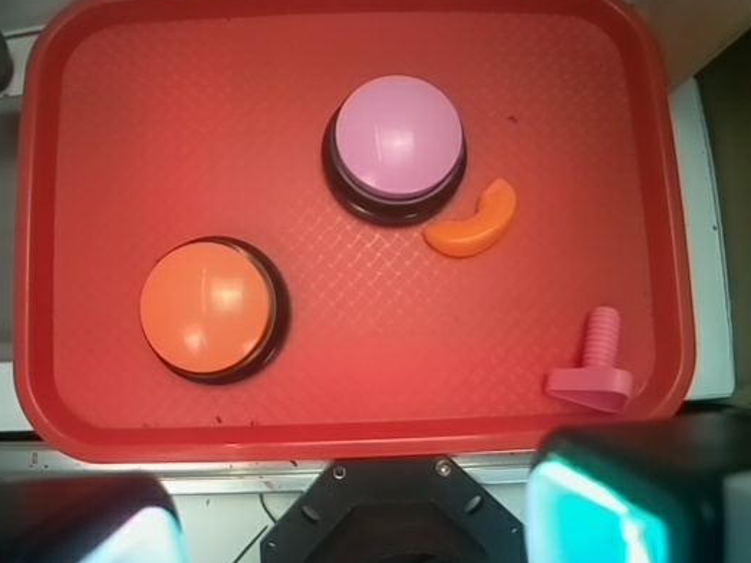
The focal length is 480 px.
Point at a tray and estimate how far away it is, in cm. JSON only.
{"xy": [95, 111], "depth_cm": 29.1}
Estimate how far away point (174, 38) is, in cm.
29.4
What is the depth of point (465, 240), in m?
0.274
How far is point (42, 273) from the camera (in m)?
0.278
